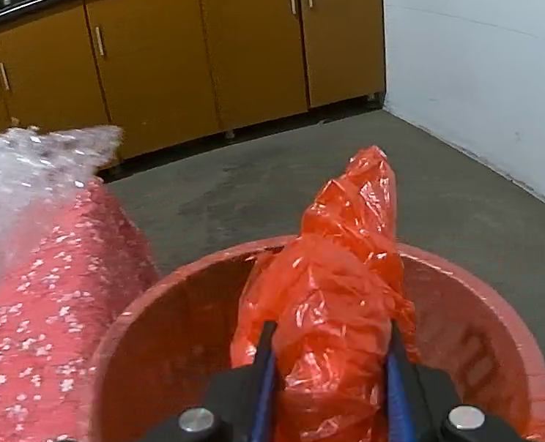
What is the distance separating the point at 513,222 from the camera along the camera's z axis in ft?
3.724

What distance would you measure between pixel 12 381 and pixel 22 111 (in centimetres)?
149.8

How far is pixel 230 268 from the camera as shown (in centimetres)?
34.9

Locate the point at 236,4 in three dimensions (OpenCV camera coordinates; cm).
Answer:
(-15.0, -79.9, 153.1)

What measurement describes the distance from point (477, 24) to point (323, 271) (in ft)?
4.687

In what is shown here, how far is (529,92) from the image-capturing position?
111.7cm

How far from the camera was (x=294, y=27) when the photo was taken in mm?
1639

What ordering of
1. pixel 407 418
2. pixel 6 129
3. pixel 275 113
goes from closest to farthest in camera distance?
pixel 407 418 < pixel 6 129 < pixel 275 113

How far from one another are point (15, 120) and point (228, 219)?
92.2 cm

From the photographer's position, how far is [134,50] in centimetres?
149.9

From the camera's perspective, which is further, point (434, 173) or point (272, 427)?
point (434, 173)

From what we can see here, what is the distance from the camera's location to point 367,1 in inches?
65.53

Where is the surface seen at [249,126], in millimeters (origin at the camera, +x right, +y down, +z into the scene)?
(-103, -401, 1897)

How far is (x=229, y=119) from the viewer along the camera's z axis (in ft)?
5.763

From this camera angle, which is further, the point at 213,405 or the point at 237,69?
the point at 237,69

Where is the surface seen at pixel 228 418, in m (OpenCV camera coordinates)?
(-0.010, 0.039, 0.083)

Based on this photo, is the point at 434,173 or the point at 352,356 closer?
the point at 352,356

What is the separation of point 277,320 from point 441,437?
52 millimetres

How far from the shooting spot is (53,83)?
4.759ft

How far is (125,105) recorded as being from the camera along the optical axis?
5.206ft

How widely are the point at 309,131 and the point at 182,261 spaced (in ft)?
2.905

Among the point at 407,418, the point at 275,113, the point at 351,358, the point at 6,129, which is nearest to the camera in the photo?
the point at 407,418

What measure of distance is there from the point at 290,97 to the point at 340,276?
1.755m
